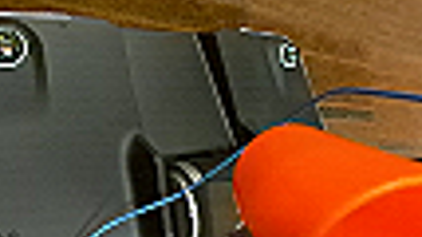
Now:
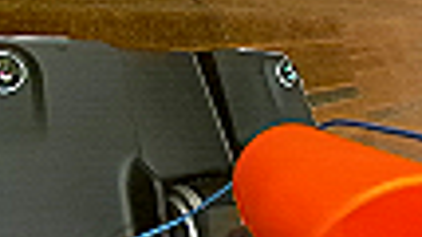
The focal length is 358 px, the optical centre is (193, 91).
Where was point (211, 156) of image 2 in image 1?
[211, 133]
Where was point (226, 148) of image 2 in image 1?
[226, 125]
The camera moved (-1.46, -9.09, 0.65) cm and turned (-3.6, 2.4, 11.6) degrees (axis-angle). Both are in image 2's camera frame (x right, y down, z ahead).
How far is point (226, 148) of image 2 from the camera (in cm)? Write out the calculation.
Match in image 1: (226, 125)
Lens distortion: small
Without the rotation = (226, 125) rotated by (3.6, -2.4, -11.6) degrees = (215, 97)
Shift in y = 97 - 148 = -51 px
Pixels from centre = 97 - 91 = 6 px
Depth = (focal length · move down - pixels from centre · move ahead) / shift = (358 · (-9.09) - 6 · 0.65) / (-51) = (-3254.22 - 3.9) / (-51) = -3258.12 / (-51) = 63.9 cm
